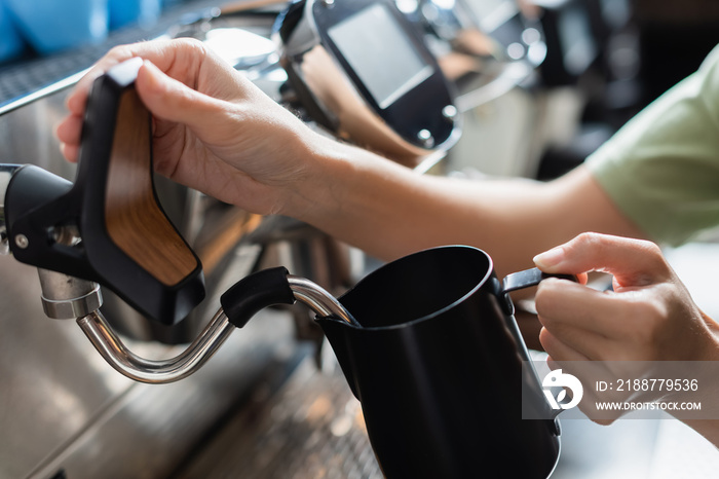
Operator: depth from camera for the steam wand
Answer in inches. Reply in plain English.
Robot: It's roughly 22.3 inches from the lens.
